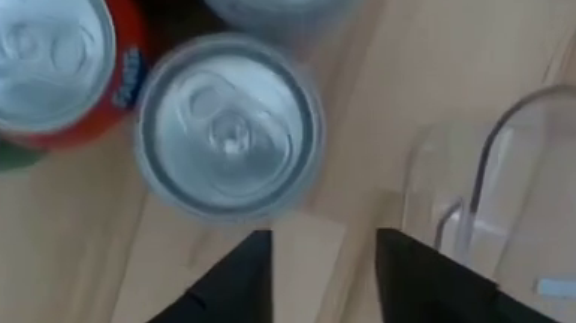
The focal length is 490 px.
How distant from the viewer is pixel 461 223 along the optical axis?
28.6 centimetres

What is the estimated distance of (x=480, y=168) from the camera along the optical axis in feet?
0.933

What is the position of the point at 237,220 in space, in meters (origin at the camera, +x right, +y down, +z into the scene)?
(-0.016, 0.019, 0.154)

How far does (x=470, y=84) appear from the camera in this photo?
0.280m

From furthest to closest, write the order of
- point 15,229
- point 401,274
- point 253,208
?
point 15,229 → point 253,208 → point 401,274

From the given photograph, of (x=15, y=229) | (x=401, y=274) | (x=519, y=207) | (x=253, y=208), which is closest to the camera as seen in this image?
(x=401, y=274)

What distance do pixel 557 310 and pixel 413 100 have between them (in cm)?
15.6

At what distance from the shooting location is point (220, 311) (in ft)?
0.220

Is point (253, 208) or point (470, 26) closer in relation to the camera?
point (253, 208)

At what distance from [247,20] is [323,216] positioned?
0.146 meters

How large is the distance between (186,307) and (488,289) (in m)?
0.047

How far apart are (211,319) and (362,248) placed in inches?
8.90

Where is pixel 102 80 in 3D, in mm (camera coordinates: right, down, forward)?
(-57, -25, 148)

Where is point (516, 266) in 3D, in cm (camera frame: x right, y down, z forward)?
(13.6, 6.3, 29.1)

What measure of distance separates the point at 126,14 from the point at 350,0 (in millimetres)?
73

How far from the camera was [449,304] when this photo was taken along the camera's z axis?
0.229 feet

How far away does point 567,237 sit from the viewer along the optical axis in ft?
0.957

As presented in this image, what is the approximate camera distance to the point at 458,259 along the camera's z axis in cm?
28.8

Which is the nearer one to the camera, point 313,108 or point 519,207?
point 313,108

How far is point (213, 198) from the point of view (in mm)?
152

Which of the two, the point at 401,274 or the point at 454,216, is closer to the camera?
the point at 401,274

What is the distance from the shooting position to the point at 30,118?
14.6 cm

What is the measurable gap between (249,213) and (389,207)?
14.7 cm
